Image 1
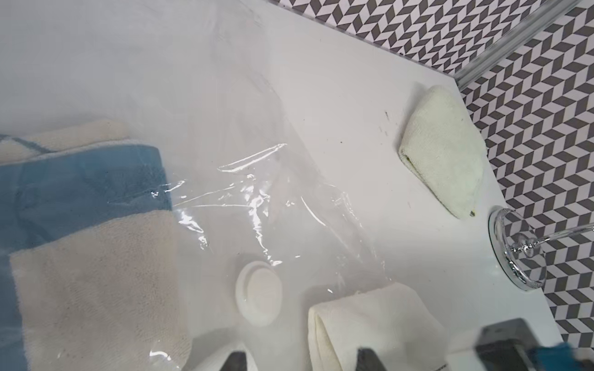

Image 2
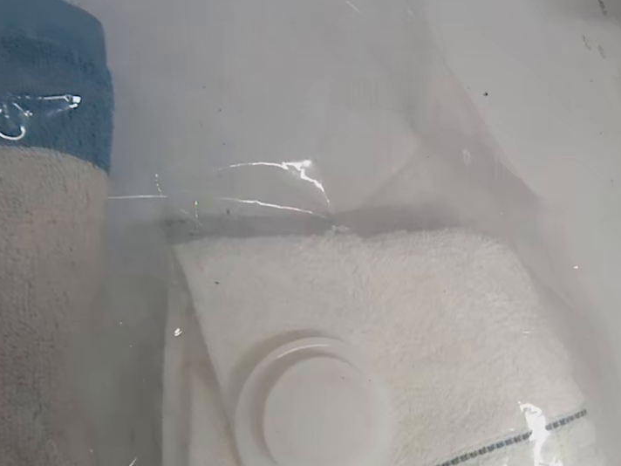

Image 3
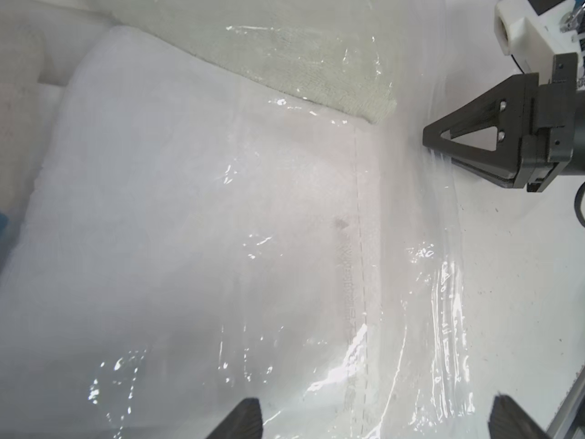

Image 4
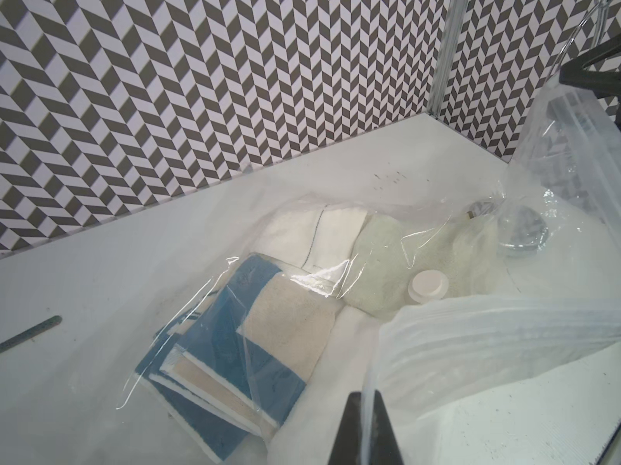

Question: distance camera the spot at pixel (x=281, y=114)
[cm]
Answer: Around 59.2 cm.

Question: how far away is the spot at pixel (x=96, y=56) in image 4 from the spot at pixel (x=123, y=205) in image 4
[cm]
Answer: Straight line: 23.5 cm.

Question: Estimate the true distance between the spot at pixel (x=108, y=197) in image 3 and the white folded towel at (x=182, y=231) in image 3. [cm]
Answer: approx 3.5 cm

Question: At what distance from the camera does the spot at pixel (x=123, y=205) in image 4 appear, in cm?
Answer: About 56.1 cm.

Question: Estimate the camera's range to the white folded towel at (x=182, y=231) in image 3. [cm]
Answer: Roughly 16.7 cm.

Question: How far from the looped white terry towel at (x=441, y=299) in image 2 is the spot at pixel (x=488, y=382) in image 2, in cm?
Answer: 3.7 cm or so.

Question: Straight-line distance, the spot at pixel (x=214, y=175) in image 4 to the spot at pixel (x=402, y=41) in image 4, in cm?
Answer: Roughly 53.0 cm.

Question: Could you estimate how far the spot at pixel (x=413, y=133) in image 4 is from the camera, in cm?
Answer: 68.7 cm or so.

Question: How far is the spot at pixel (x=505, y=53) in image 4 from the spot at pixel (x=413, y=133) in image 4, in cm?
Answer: About 25.1 cm apart.

